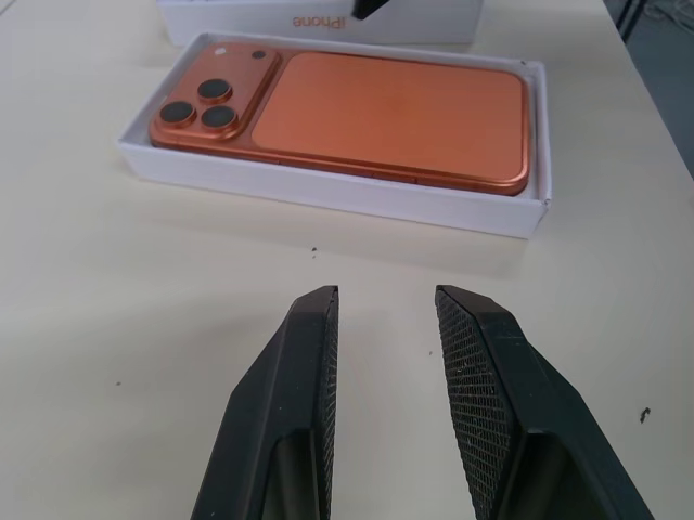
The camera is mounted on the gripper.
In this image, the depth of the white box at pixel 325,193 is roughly 177 millimetres.
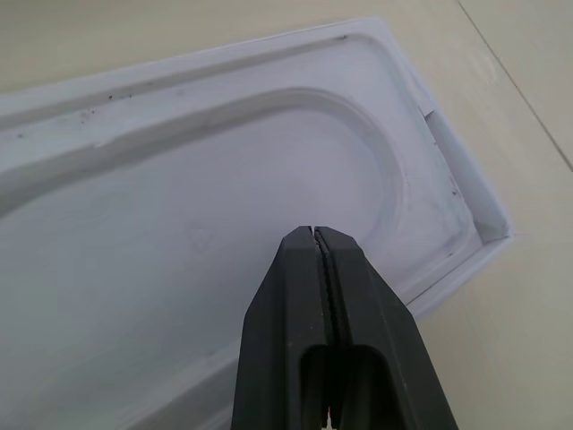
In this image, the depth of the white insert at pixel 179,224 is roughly 94 millimetres.
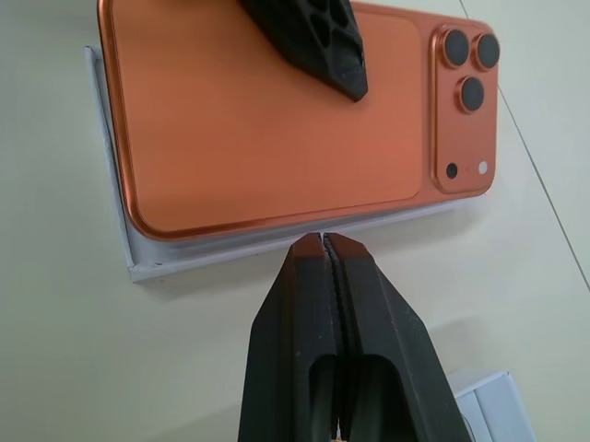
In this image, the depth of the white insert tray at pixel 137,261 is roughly 140 millimetres.
